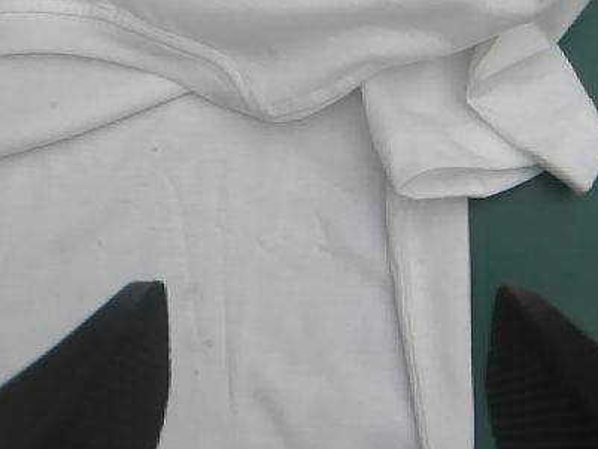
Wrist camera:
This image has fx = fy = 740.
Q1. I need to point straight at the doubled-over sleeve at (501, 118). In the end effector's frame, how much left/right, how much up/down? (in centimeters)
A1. 7.7 centimeters right, 3.0 centimeters down

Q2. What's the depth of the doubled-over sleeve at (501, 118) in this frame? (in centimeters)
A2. Approximately 32.0 centimeters

